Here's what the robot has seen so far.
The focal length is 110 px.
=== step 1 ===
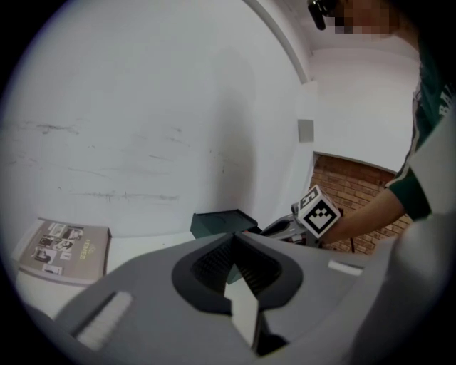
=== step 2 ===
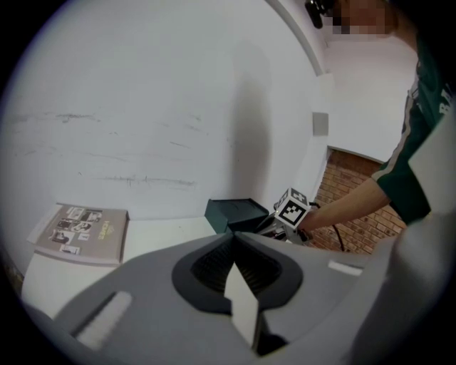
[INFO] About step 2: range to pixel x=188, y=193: 35.5 centimeters.
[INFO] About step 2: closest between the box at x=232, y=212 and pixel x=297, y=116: The box at x=232, y=212.
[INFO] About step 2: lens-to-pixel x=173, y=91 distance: 22.1 centimeters.
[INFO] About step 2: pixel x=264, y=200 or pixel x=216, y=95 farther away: Pixel x=264, y=200.
